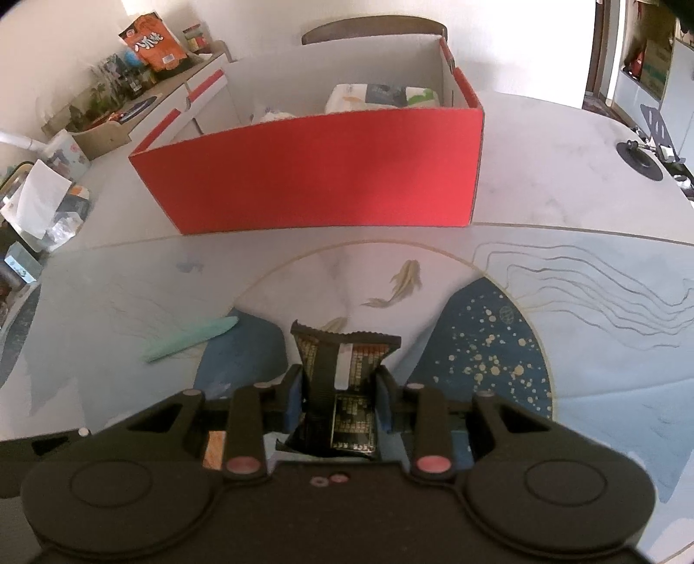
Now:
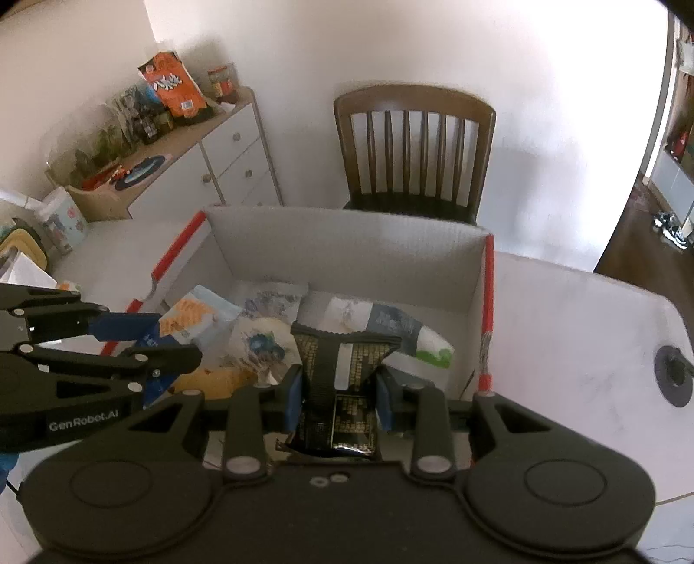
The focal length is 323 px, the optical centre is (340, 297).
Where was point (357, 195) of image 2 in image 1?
hidden
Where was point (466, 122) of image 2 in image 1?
hidden
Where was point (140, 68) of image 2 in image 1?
[120, 35]
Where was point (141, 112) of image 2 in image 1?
[123, 73]
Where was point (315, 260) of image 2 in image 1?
[314, 86]
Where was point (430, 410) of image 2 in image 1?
on the gripper
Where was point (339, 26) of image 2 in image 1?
out of view
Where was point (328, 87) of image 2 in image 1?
[294, 28]
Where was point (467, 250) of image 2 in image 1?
[427, 50]
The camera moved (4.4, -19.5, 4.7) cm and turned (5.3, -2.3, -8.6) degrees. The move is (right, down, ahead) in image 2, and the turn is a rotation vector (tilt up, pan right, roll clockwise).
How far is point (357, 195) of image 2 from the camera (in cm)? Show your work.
In image 1: hidden, so can't triangulate
Estimated depth ≈ 103.2 cm
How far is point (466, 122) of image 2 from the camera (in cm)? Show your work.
In image 1: hidden, so can't triangulate
Estimated depth ≈ 75.5 cm
